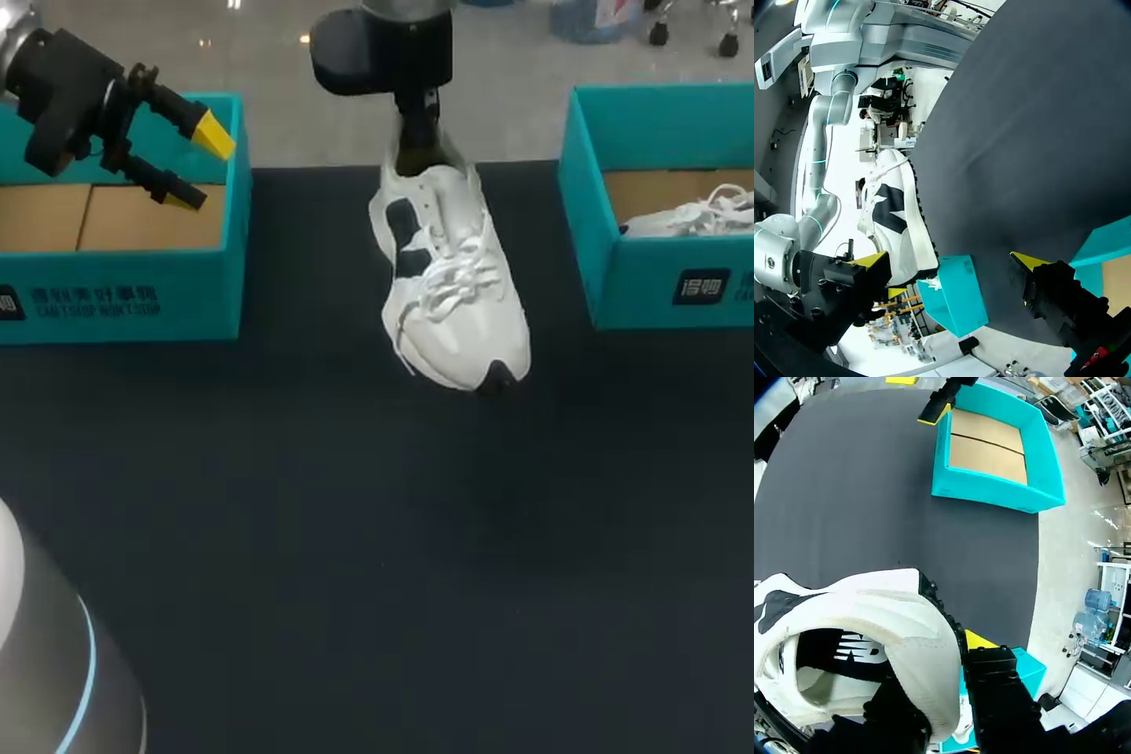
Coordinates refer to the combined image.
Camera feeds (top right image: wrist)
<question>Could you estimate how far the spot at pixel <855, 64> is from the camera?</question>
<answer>Roughly 0.521 meters</answer>
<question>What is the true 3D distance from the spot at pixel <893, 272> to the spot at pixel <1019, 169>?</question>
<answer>Roughly 0.334 meters</answer>
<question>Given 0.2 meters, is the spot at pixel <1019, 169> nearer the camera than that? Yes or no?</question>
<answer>No</answer>
